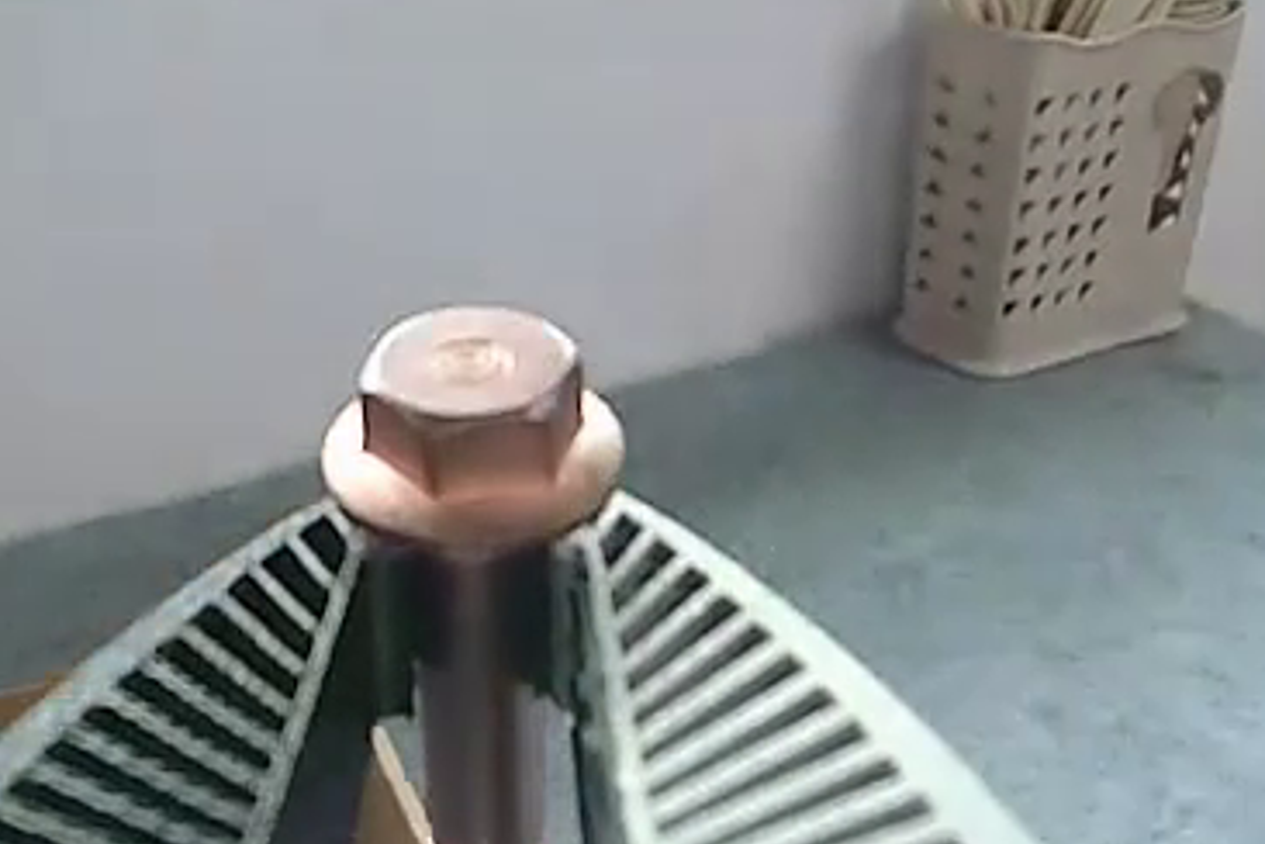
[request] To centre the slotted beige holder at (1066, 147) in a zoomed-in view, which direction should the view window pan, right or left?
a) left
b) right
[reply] b) right
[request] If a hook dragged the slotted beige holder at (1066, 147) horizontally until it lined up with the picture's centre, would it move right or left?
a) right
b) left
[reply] b) left
